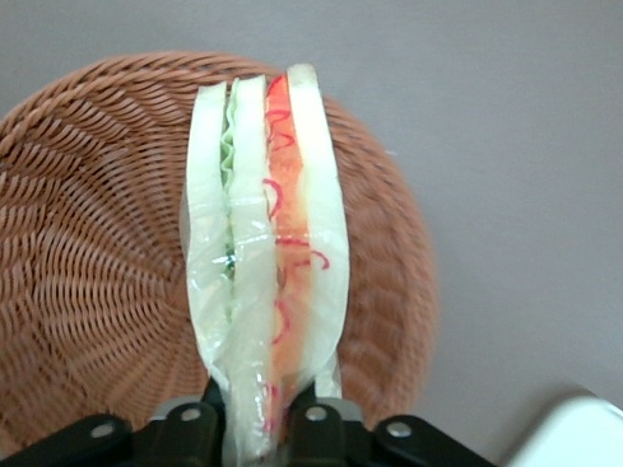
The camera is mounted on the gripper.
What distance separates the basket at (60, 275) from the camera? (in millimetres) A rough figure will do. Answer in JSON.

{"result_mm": 325}

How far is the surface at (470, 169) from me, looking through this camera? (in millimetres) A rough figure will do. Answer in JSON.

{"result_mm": 338}

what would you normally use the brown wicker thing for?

it's normally used for holding or serving things like bread or fruit.

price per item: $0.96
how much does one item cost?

one item costs $0.96.

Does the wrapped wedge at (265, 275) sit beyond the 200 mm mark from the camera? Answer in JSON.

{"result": false}

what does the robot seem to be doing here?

moving a wrapped sandwich into or out of a basket

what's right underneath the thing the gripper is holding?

a round woven basket

